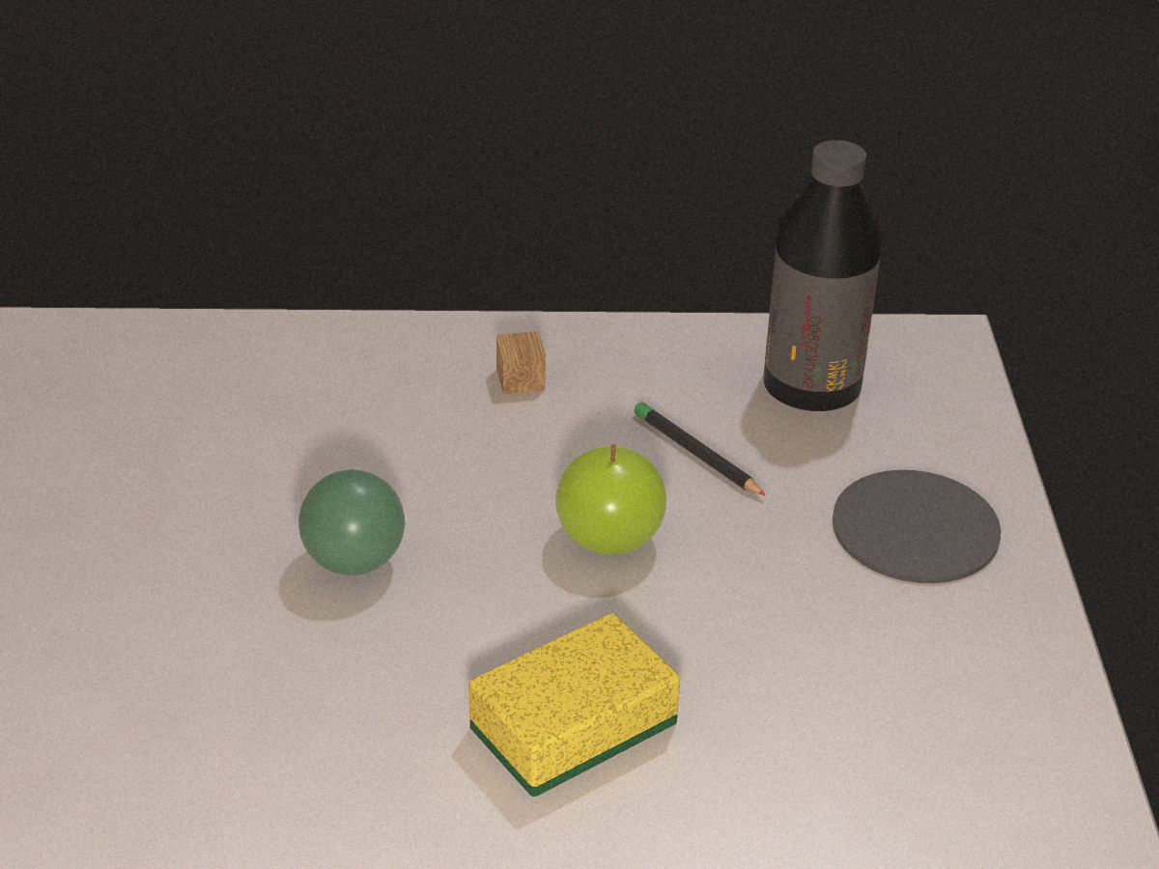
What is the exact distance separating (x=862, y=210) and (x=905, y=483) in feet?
0.521

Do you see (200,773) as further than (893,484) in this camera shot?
No

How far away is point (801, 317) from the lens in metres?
1.127

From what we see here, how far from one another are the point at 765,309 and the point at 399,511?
1567 millimetres

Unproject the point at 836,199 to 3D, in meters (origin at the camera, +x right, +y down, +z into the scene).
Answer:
(0.146, -0.134, 1.091)

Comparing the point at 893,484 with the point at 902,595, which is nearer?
the point at 902,595

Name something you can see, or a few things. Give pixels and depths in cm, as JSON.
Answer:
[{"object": "bottle", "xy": [824, 285], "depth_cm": 110.9}, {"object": "cube", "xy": [521, 362], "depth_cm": 115.9}]

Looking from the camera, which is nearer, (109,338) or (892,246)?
(109,338)

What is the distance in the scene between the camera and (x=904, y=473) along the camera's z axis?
1.112m

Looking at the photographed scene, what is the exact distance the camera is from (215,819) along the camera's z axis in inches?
35.49

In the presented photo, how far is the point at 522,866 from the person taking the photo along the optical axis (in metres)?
0.883

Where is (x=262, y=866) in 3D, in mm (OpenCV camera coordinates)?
(-145, 198, 880)

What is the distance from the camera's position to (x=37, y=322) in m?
1.221

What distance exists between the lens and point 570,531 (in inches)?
40.84

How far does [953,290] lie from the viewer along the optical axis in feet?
8.476

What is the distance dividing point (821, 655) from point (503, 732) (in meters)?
0.183

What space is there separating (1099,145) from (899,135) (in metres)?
0.302

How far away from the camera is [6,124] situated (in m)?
2.885
